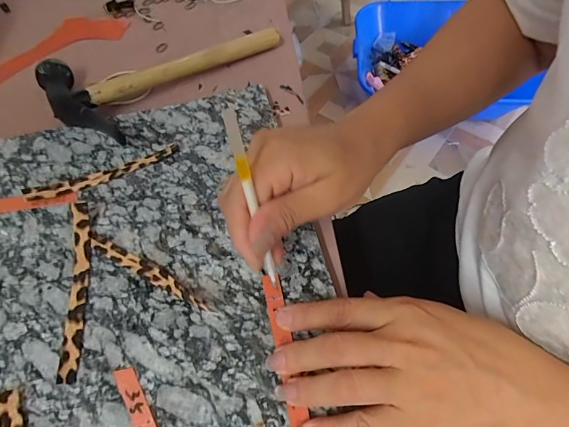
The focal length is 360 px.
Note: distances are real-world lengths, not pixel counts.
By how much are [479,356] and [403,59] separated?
50.12 inches

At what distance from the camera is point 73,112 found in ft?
1.094

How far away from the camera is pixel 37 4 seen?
1.599 ft

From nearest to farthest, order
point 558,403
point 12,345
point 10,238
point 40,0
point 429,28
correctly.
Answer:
point 558,403
point 12,345
point 10,238
point 40,0
point 429,28

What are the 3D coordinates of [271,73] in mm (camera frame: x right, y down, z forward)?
(-15, -154, 393)

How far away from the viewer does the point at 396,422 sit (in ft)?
0.627

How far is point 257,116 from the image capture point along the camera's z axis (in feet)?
1.114

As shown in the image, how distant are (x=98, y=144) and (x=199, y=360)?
220 millimetres

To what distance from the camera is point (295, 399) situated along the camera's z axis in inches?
8.23

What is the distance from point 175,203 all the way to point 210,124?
0.295 feet

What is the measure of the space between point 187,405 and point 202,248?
106 mm

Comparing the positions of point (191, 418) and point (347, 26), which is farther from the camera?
point (347, 26)

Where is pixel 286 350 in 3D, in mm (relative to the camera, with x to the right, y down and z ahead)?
(1, 84, 220)

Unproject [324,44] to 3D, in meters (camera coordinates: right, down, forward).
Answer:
(0.164, -0.697, 1.479)

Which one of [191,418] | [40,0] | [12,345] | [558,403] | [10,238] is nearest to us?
[558,403]

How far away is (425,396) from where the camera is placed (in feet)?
0.621

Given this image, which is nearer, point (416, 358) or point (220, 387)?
point (416, 358)

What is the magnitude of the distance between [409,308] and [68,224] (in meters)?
0.263

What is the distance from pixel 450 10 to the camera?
139.6 cm

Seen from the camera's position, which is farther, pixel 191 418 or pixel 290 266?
pixel 290 266

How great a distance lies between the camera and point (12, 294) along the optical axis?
0.261 metres

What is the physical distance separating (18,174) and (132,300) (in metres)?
0.170

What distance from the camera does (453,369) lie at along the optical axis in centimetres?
19.2
